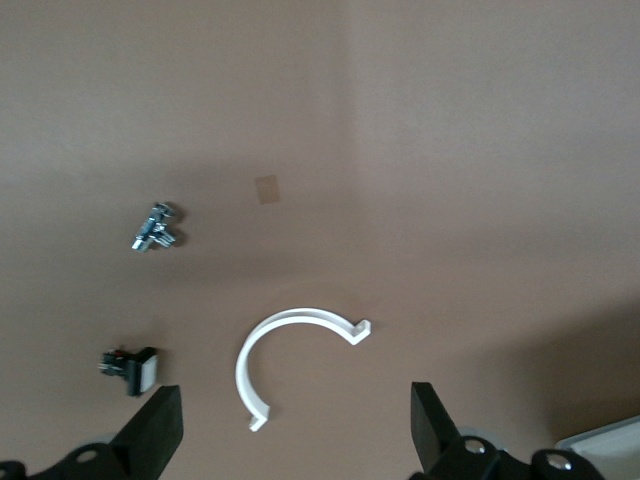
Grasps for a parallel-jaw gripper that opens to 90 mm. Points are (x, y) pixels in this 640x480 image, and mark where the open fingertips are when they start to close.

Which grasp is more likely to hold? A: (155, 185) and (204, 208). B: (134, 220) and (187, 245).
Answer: B

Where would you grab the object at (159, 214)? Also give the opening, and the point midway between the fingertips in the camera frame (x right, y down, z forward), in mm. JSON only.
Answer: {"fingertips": [[138, 217], [185, 244]], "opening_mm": 58, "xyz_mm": [-179, -14, 430]}

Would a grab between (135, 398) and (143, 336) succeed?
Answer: Yes

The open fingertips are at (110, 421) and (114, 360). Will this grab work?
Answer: No

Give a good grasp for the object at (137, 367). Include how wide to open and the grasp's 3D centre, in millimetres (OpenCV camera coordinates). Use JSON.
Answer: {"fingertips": [[97, 353], [163, 372]], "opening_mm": 82, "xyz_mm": [-235, 145, 469]}

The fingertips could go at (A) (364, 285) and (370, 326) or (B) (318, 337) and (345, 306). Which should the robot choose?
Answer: B

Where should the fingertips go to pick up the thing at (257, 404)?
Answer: [[249, 321], [268, 338]]

